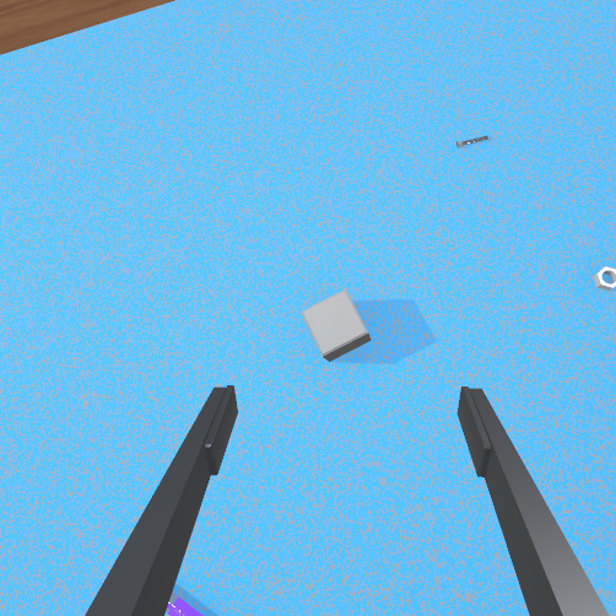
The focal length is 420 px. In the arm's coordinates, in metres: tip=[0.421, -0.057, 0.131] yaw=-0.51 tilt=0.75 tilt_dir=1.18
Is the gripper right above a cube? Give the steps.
Cube: pixel (336, 325)
Where the gripper would land, going straight down: (369, 403)
Gap right in the image ≈ -0.017 m
Gap up in the image ≈ 0.045 m
Image right, in the arm's axes = (cos(yaw), sin(yaw)) = (cos(-0.51), sin(-0.51)) = (0.873, -0.488)
Image up, in the arm's axes = (-sin(yaw), cos(yaw)) = (0.488, 0.873)
Move = gap right * image right + gap up * image up = -0.017 * (0.873, -0.488) + 0.045 * (0.488, 0.873) = (0.007, 0.048) m
Target = tip + move = (0.421, -0.057) + (0.007, 0.048) = (0.428, -0.009) m
Length of the move = sqrt(0.007^2 + 0.048^2) = 0.049 m
Lined up (within 0.02 m)? 0.049 >= 0.02, so no
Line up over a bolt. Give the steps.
Bolt: pixel (470, 141)
Where the gripper would land, going straight down: (369, 403)
Gap right in the image ≈ 0.078 m
Gap up in the image ≈ 0.187 m
Image right, in the arm's axes = (cos(yaw), sin(yaw)) = (cos(-0.51), sin(-0.51)) = (0.873, -0.488)
Image up, in the arm's axes = (-sin(yaw), cos(yaw)) = (0.488, 0.873)
Move = gap right * image right + gap up * image up = 0.078 * (0.873, -0.488) + 0.187 * (0.488, 0.873) = (0.159, 0.125) m
Target = tip + move = (0.421, -0.057) + (0.159, 0.125) = (0.580, 0.068) m
Length of the move = sqrt(0.159^2 + 0.125^2) = 0.202 m
Lined up to begin with (within 0.02 m)? 0.202 >= 0.02, so no
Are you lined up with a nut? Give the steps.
Nut: pixel (611, 274)
Where the gripper would land, going straight down: (369, 403)
Gap right in the image ≈ 0.159 m
Gap up in the image ≈ 0.081 m
Image right, in the arm's axes = (cos(yaw), sin(yaw)) = (cos(-0.51), sin(-0.51)) = (0.873, -0.488)
Image up, in the arm's axes = (-sin(yaw), cos(yaw)) = (0.488, 0.873)
Move = gap right * image right + gap up * image up = 0.159 * (0.873, -0.488) + 0.081 * (0.488, 0.873) = (0.178, -0.007) m
Target = tip + move = (0.421, -0.057) + (0.178, -0.007) = (0.599, -0.064) m
Length of the move = sqrt(0.178^2 + (-0.007)^2) = 0.178 m
Lined up (within 0.02 m)? 0.178 >= 0.02, so no
